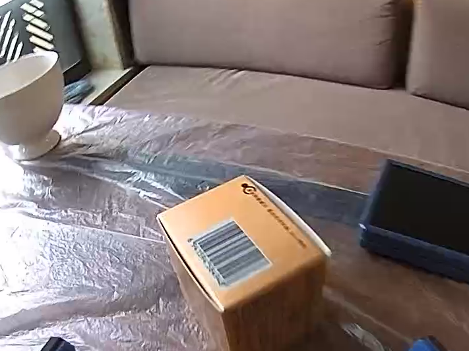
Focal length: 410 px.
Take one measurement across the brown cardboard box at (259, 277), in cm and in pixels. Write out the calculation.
Actual size ≈ 7.6 cm
Edge pixels: (208, 191), (297, 340)
Size in pixels = sqrt((297 - 208)^2 + (340 - 191)^2) = 174 px
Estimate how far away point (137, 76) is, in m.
1.35
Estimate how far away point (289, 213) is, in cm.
16.4
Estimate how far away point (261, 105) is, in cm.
114.1
